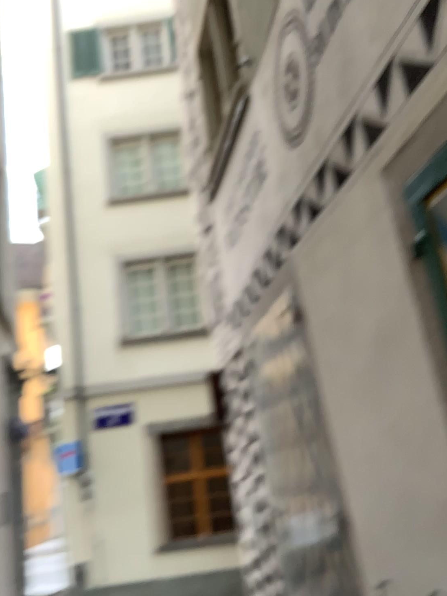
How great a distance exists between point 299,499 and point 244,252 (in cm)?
176

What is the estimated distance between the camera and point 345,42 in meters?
2.91

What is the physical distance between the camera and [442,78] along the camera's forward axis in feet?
7.31

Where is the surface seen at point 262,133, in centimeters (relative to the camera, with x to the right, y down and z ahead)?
(25, -107, 429)

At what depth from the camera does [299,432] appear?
4103 mm

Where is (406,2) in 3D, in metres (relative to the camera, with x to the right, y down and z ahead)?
(0.66, -1.07, 2.38)

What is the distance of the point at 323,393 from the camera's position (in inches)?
143

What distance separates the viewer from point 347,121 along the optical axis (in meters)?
2.97

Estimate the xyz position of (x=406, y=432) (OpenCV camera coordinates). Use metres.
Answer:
(0.76, 0.56, 2.76)

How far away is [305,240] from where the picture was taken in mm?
3753

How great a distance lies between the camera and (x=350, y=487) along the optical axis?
11.1 feet

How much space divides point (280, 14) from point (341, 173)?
1144 mm

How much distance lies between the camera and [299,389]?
401cm

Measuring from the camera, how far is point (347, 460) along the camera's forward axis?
339cm
